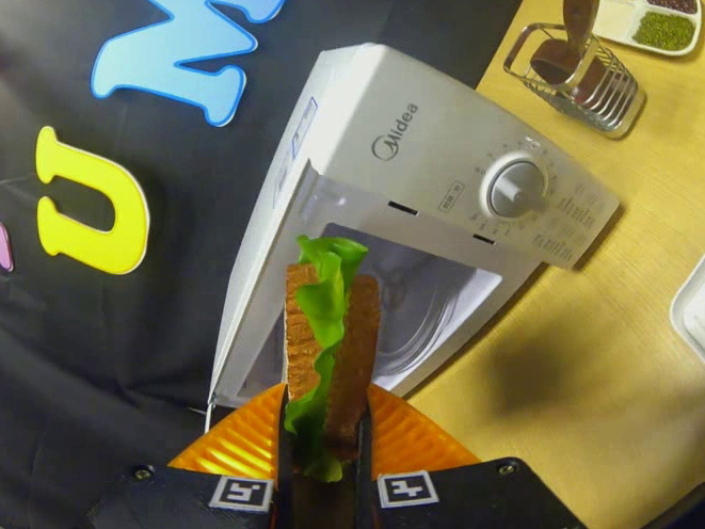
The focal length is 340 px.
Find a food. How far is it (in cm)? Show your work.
Position in the image: (331, 294)
Opposite edges: (286, 358), (373, 359)
Size in the image = sqrt((373 - 286)^2 + (359 - 358)^2) = 87 px
True size ≈ 3.3 cm
Depth = focal length * true size / size in the image = 340 * 3.3 / 87 = 12.9 cm
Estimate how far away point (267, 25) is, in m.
0.410
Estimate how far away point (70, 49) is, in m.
0.393
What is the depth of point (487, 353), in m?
0.321
